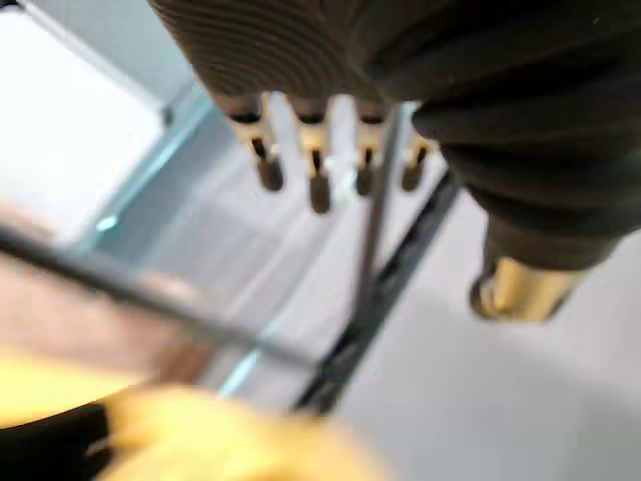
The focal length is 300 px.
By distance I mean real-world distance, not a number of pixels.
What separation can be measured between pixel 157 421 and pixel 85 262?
0.093 meters

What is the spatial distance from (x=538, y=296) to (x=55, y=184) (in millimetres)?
1300

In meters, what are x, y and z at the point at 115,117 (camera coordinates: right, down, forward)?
(-0.699, -0.428, 0.989)

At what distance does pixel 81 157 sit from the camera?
0.978m

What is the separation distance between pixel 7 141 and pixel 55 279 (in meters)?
1.130

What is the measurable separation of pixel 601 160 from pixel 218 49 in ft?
0.314

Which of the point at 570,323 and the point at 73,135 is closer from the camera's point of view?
the point at 570,323

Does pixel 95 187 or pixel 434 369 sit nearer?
pixel 434 369

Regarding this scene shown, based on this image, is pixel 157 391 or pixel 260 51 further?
pixel 157 391

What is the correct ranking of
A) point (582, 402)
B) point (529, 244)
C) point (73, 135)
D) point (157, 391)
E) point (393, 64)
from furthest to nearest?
point (73, 135) > point (582, 402) > point (157, 391) > point (529, 244) > point (393, 64)

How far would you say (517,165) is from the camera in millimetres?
66

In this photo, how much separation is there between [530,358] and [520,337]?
4.2cm

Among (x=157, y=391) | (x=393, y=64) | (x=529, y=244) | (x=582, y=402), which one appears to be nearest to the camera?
(x=393, y=64)

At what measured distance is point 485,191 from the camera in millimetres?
79

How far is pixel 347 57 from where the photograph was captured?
0.240 ft

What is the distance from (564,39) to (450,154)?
0.033 meters

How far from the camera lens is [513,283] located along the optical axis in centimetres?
12.7

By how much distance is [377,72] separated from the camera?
0.067 metres

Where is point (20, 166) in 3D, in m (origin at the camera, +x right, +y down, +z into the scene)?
(-0.933, -0.248, 0.905)

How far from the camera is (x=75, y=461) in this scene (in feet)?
0.349

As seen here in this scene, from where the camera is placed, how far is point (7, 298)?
41.8 cm

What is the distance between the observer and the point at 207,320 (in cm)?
22.7

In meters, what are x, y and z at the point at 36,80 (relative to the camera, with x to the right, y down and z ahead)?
(-0.845, -0.485, 0.859)
